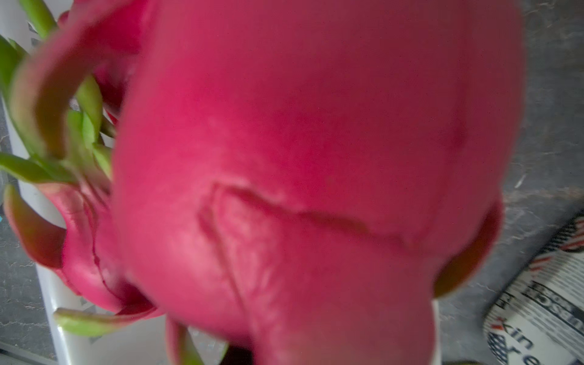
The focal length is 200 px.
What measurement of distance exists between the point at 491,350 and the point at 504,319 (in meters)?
0.030

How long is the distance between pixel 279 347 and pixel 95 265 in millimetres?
125

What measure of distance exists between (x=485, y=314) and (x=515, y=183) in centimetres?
12.8

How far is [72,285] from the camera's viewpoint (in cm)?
12.2

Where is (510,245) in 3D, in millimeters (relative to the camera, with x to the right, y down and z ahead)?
(229, 58, 204)

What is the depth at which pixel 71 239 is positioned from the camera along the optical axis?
0.117 metres

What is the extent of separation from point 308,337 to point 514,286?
27.3 cm

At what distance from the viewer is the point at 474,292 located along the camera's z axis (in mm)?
212

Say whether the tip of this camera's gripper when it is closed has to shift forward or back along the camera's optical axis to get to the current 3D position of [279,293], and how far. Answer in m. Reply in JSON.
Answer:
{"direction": "back", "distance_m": 0.041}

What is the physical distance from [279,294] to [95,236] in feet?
0.402

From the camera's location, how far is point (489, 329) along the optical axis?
0.644 ft

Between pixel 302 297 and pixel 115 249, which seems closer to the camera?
pixel 302 297

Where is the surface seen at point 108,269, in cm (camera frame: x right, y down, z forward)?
(-10.0, 4.7, 11.8)

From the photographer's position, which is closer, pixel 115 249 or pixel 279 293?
pixel 279 293

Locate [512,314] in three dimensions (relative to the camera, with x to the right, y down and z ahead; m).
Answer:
(0.212, 0.112, 0.187)

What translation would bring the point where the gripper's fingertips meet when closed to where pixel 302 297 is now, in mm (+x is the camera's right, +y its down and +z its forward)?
(5, -23, -42)

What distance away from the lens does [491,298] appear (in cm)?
21.0

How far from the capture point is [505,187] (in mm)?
202

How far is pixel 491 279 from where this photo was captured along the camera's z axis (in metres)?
0.209

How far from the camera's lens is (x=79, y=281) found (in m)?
0.119

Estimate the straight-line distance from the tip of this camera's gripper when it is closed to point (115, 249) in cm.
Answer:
9.9

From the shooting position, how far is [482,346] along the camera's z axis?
21.5 cm
